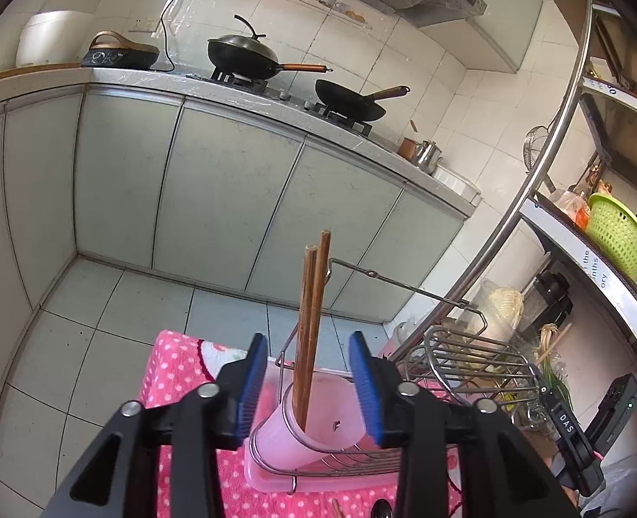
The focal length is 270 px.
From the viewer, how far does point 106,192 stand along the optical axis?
703 mm

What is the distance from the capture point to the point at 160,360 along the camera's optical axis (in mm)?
276

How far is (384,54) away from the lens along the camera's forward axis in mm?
1076

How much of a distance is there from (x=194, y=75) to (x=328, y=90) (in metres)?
0.513

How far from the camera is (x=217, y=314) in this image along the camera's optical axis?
99.8 centimetres

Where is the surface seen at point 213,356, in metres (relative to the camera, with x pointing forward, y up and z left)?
(0.319, -0.128, 0.139)

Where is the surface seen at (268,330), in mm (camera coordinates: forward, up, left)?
(1056, -293, 205)

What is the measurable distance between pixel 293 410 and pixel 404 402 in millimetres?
107

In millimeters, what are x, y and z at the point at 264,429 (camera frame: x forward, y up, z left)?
(194, -147, 46)

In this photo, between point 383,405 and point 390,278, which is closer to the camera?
point 383,405

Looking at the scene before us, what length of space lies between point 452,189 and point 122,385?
1446mm

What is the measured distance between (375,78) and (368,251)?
928mm

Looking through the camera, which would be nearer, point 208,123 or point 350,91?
point 208,123

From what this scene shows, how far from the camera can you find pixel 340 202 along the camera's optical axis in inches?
36.34

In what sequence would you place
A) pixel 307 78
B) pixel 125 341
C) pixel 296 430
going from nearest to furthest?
pixel 296 430 < pixel 125 341 < pixel 307 78

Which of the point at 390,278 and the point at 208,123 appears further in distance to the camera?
the point at 390,278

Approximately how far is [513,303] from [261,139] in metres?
0.827

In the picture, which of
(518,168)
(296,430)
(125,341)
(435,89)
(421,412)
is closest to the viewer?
(421,412)

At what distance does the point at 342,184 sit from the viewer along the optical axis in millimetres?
885

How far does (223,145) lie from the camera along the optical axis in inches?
28.72

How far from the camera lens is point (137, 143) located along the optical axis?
0.647 meters

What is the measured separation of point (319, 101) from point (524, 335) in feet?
4.260

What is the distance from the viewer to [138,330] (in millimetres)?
757
